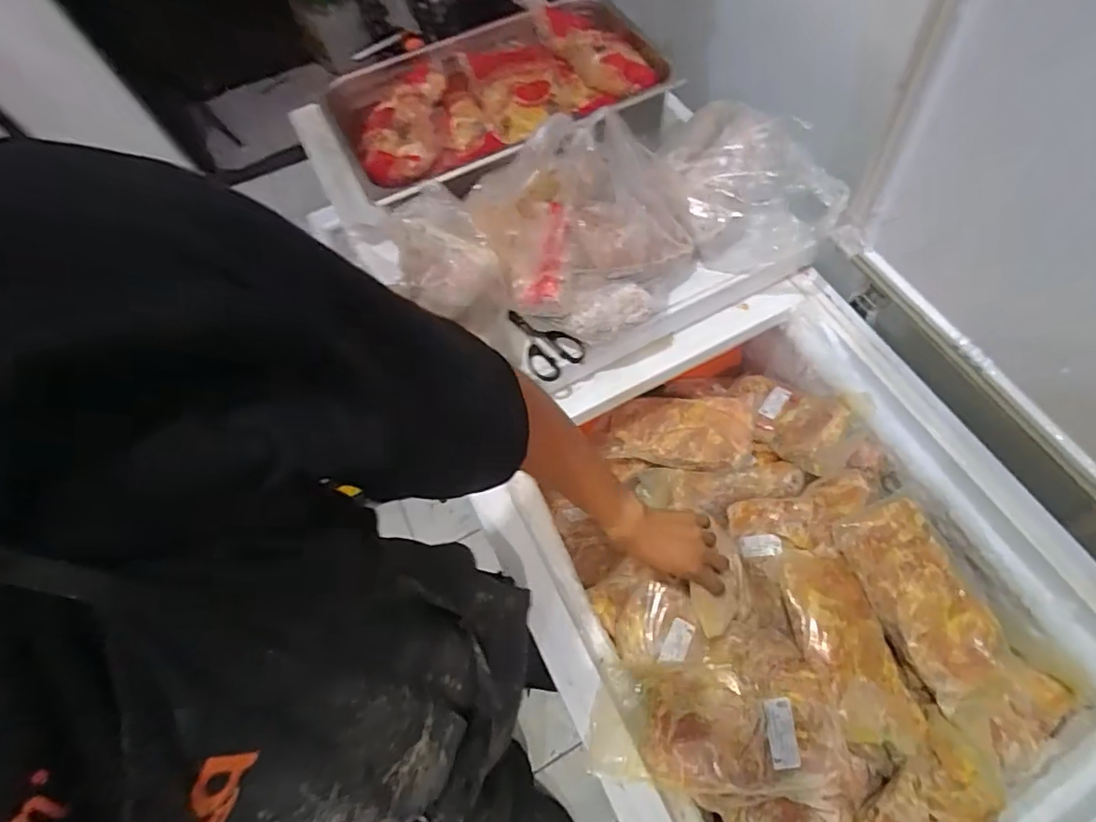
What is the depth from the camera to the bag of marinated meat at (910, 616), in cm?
74.1
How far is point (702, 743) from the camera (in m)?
0.618
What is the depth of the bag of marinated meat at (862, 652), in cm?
73.3
